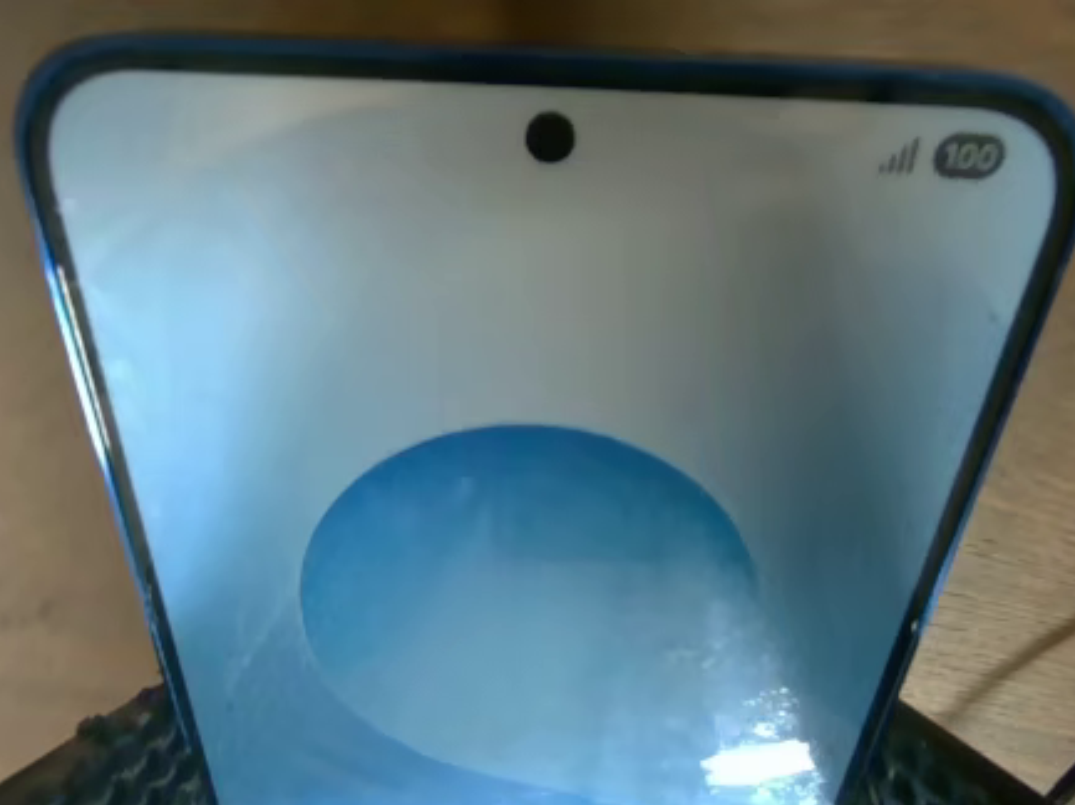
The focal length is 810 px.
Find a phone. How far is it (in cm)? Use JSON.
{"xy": [549, 326], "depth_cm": 6.1}
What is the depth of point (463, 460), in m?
0.066
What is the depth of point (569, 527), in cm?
7.0
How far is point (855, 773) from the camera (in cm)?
8.5
